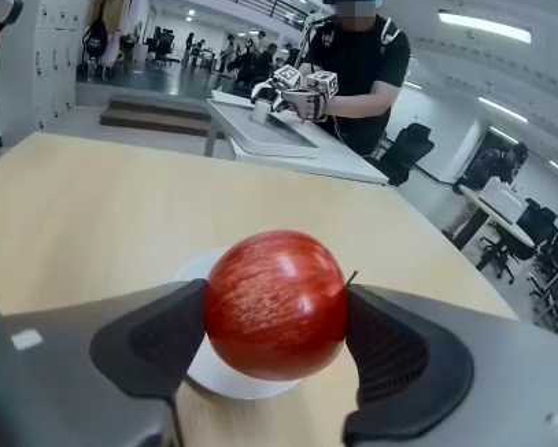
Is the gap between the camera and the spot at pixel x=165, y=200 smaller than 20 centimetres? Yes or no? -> No
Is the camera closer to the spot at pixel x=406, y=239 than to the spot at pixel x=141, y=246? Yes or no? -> No
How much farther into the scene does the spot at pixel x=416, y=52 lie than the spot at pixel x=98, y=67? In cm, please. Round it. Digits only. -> 121
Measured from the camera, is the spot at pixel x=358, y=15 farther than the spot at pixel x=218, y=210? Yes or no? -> Yes
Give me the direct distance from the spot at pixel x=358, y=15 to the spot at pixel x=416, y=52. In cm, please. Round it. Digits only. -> 448
